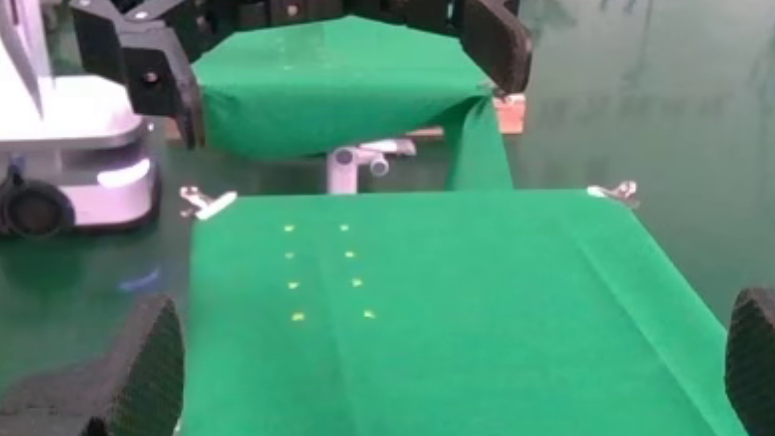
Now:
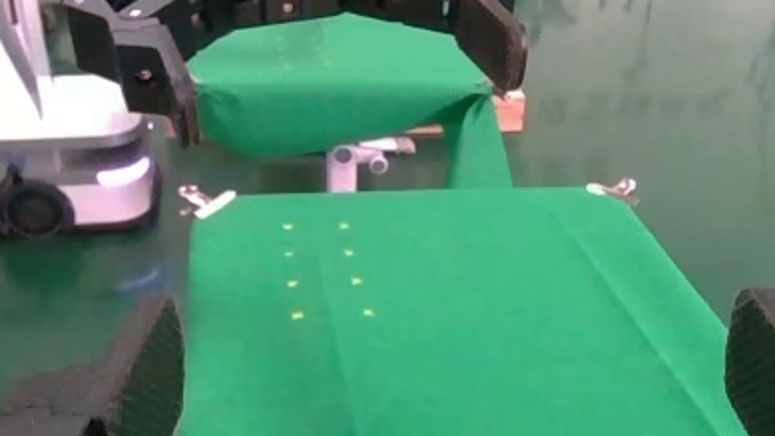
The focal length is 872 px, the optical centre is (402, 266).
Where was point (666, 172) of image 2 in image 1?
[667, 174]
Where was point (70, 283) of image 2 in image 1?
[71, 284]
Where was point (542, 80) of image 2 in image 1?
[544, 83]
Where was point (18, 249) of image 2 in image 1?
[18, 250]
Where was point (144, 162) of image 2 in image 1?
[144, 163]
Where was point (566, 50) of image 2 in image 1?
[567, 52]
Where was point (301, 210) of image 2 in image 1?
[302, 211]
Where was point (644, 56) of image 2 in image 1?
[644, 59]
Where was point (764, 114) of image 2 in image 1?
[764, 117]
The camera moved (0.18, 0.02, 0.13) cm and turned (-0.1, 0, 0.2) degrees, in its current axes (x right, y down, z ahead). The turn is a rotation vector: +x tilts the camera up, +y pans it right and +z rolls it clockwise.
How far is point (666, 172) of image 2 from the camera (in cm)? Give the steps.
In image 1: (667, 174)
Lens distortion: small
Corrected for the turn = (667, 174) rotated by (0.1, 0, -0.2) degrees = (667, 172)
Disparity in x = 667 − 666 = 1 px, too small to triangulate
Depth ≈ 245.9 cm
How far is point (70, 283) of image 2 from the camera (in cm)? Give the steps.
In image 1: (71, 284)
Lens distortion: small
Corrected for the turn = (71, 284) rotated by (0.1, 0, -0.2) degrees = (71, 284)
Disparity in x = 71 − 70 = 1 px, too small to triangulate
Depth ≈ 188.1 cm
